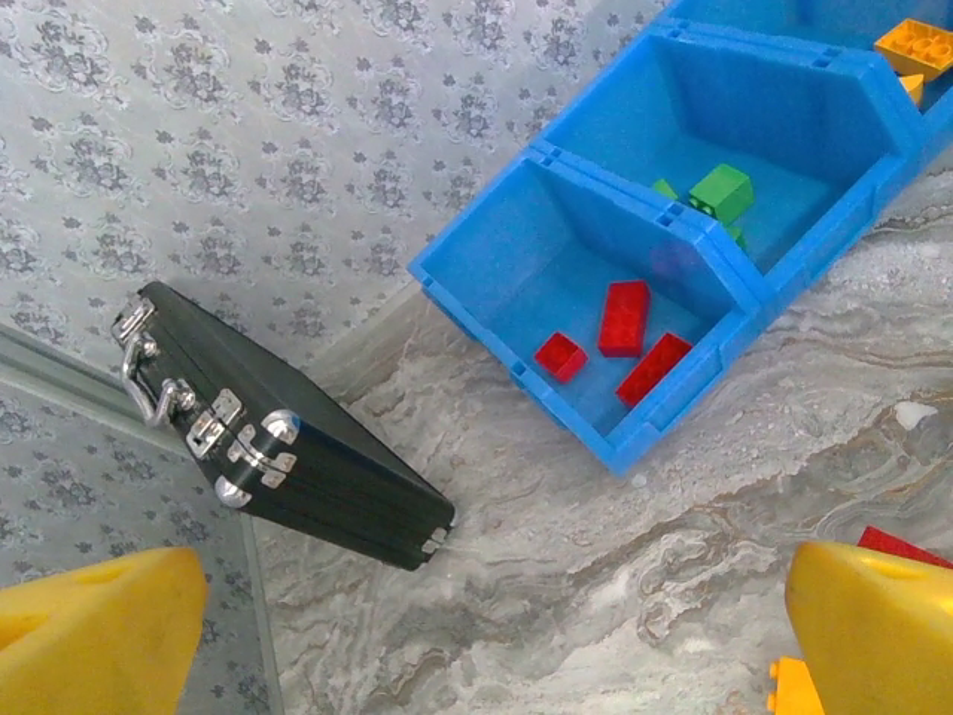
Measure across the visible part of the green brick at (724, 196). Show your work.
True size ≈ 4.4 cm
Edges: (706, 175), (741, 214)
Size in pixels = √((741 - 706)² + (214 - 175)²) = 52 px
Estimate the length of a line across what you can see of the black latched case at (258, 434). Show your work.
True size ≈ 32.9 cm
Edges: (118, 316), (415, 567)
Size in pixels = √((415 - 118)² + (567 - 316)²) = 389 px
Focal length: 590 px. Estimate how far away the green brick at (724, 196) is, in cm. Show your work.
Depth = focal length × true size / size in pixels = 590 × 4.4 / 52 = 49.9 cm
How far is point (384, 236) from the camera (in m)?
0.653
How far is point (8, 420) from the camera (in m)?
0.521
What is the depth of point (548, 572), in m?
0.436
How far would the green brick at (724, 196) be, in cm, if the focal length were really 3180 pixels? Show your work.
Depth = focal length × true size / size in pixels = 3180 × 4.4 / 52 = 269.1 cm
